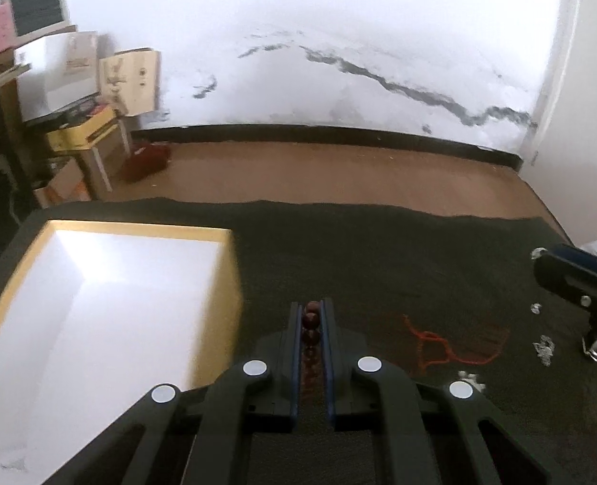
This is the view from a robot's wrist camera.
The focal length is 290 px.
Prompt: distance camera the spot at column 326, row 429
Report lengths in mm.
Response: 234

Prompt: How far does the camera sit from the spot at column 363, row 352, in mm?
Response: 87

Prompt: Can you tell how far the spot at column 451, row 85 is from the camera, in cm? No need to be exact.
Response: 126

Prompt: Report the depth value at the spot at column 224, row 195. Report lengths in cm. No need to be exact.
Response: 121

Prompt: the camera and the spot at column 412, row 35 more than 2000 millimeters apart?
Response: No

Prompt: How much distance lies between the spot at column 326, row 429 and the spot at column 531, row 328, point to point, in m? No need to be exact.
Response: 0.31

